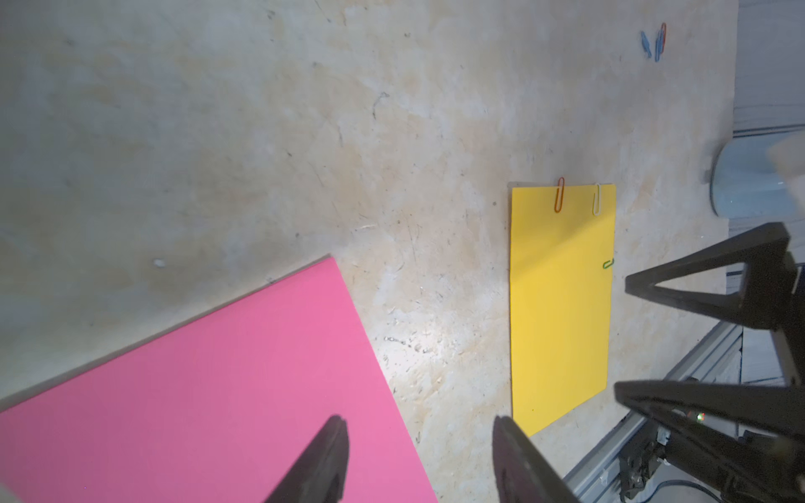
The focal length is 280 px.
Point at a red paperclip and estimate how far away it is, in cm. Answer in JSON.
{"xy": [560, 185], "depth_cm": 23.8}
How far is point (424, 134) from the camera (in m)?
0.175
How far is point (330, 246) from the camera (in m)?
0.155
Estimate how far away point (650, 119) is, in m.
0.293
